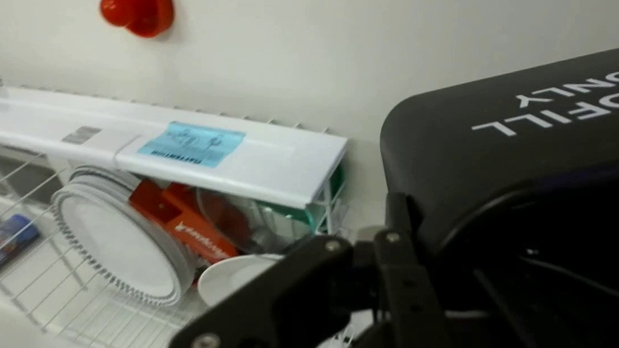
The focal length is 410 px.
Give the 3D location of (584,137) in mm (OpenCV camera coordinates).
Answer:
(87, -12, 126)

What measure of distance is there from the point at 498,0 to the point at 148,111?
0.39 meters

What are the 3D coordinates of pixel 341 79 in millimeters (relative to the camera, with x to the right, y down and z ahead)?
(33, -96, 418)

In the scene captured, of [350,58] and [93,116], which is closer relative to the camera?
[350,58]

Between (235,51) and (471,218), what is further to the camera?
(235,51)

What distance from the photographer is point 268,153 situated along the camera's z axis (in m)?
0.41

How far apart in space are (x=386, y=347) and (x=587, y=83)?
145mm

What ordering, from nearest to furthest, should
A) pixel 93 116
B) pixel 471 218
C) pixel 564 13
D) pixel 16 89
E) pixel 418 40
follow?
pixel 471 218, pixel 564 13, pixel 418 40, pixel 93 116, pixel 16 89

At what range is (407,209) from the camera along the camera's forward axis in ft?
0.48

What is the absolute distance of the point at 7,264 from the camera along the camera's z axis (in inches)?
36.90

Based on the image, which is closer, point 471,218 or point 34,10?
point 471,218

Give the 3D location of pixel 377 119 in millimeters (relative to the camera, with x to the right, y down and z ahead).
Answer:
(72, -57, 431)

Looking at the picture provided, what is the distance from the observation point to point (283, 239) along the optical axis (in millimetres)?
602

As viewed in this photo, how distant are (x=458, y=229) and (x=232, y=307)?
63 mm

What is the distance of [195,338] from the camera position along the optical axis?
0.09m

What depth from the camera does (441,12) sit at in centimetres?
34.1

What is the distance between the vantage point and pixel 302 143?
42.1cm

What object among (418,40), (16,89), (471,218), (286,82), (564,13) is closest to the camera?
(471,218)

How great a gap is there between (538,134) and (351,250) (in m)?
0.07

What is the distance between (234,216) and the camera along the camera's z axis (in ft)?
1.97

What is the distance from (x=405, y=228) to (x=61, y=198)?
26.45 inches

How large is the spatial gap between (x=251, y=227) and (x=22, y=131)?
0.30m

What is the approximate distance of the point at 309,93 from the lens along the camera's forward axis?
0.45 meters
